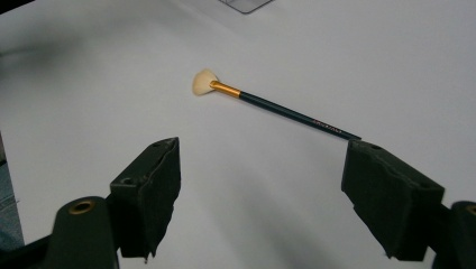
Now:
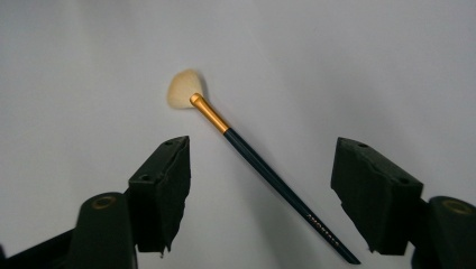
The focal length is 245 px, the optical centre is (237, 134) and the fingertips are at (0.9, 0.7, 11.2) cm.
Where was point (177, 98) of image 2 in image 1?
[200, 87]
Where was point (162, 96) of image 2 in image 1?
[188, 90]
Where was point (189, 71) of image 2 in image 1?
[205, 70]
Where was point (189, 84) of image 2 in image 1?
[206, 77]
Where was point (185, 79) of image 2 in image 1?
[203, 74]
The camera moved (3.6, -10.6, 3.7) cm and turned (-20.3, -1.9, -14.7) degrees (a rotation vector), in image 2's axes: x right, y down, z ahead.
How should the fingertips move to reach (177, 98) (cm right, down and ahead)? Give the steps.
In image 1: (200, 87)
Lens distortion: small
Corrected for the turn = (200, 87) rotated by (20.3, 1.9, 14.7) degrees = (231, -21)
Disparity in y = -21 − 98 = -119 px
Pixels from centre = -21 − 134 = -155 px
Depth = (focal length × move down − pixels from centre × move ahead) ÷ disparity = (245 × (-10.6) − (-155) × 3.7) ÷ (-119) = (-2597 − (-573.5)) ÷ (-119) = -2023.5 ÷ (-119) = 17.0 cm
Right of the camera = (x − centre x) × depth ÷ focal length = (177 − 237) × 17.0 ÷ 245 = -4.2 cm
Down from the camera = (y − centre y) × depth ÷ focal length = (98 − 134) × 17.0 ÷ 245 = -2.5 cm
Offset = (right, down, depth) − fingertips = (-4.2, -2.5, 17.0) − (0.9, 0.7, 11.2) = (-5.1, -3.2, 5.8) cm
Would the fingertips close on that exact spot? no
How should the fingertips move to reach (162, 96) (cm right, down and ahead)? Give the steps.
In image 1: (188, 90)
Lens distortion: small
Corrected for the turn = (188, 90) rotated by (20.3, 1.9, 14.7) degrees = (217, -21)
Disparity in y = -21 − 96 = -117 px
Pixels from centre = -21 − 134 = -155 px
Depth = (focal length × move down − pixels from centre × move ahead) ÷ disparity = (245 × (-10.6) − (-155) × 3.7) ÷ (-117) = (-2597 − (-573.5)) ÷ (-117) = -2023.5 ÷ (-117) = 17.3 cm
Right of the camera = (x − centre x) × depth ÷ focal length = (162 − 237) × 17.3 ÷ 245 = -5.3 cm
Down from the camera = (y − centre y) × depth ÷ focal length = (96 − 134) × 17.3 ÷ 245 = -2.7 cm
Offset = (right, down, depth) − fingertips = (-5.3, -2.7, 17.3) − (0.9, 0.7, 11.2) = (-6.2, -3.4, 6.1) cm
Would the fingertips close on that exact spot? no
